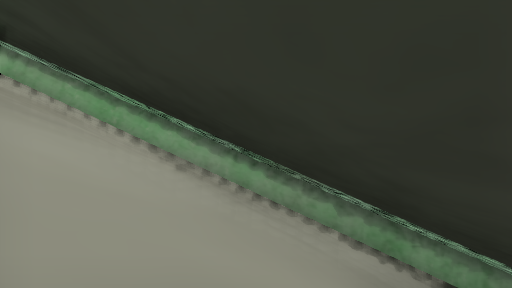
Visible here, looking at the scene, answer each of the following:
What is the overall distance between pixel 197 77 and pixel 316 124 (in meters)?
0.14

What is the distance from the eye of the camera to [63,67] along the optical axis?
2.317ft

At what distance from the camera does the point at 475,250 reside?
1.804 ft

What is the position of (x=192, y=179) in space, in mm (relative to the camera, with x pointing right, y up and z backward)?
(-56, -32, -204)

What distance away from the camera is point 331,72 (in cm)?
14.2

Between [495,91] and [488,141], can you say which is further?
[488,141]

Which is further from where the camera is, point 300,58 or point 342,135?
point 342,135

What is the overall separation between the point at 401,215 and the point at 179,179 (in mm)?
568

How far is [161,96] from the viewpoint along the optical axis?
1.495ft

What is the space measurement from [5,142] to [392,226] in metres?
0.86

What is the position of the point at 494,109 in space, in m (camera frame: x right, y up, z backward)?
(0.117, 0.017, -0.113)

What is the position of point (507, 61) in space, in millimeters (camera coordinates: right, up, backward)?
(96, 31, -88)

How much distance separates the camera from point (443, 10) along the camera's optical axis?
0.08 meters

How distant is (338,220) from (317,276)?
28.77 inches

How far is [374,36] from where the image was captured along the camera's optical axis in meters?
0.10

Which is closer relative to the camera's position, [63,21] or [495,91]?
[495,91]

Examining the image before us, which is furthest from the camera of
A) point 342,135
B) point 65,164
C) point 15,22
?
point 15,22

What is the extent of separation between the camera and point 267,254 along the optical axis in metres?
0.07

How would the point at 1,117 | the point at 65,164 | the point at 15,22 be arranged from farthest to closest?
the point at 15,22
the point at 1,117
the point at 65,164

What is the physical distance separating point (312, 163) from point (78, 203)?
407 millimetres

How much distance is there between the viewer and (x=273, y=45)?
142mm

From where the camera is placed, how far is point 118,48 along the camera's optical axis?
0.934ft
